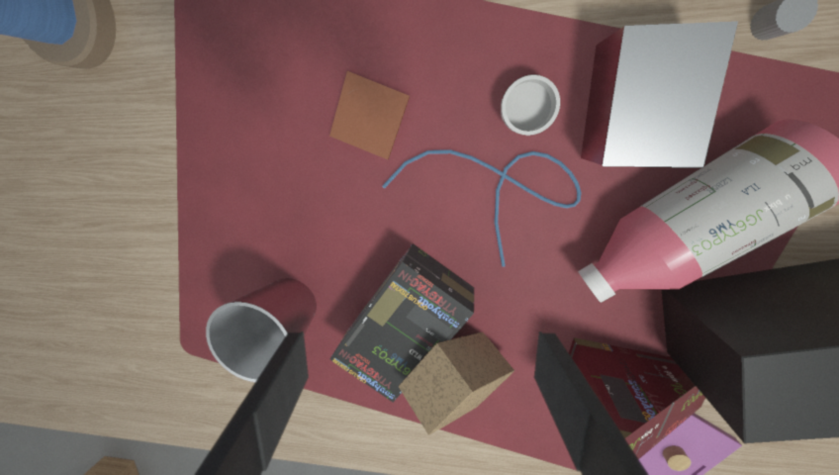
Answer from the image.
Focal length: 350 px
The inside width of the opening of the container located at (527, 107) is 3.8 cm.
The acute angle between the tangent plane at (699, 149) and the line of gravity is 90 deg.
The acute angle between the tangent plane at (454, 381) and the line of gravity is 54 deg.
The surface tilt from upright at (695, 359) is 0 deg.
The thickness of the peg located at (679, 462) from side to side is 2.1 cm.
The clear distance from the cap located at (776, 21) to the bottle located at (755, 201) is 5.6 cm.
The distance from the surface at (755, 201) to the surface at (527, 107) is 16.5 cm.
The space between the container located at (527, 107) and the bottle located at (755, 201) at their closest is 9.5 cm.
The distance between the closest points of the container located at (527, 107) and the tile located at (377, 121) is 7.7 cm.
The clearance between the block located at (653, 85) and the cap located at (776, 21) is 4.1 cm.
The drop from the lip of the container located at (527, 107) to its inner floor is 1.9 cm.
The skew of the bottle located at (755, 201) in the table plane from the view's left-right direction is 39 deg.
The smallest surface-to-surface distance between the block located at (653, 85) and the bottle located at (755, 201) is 1.3 cm.
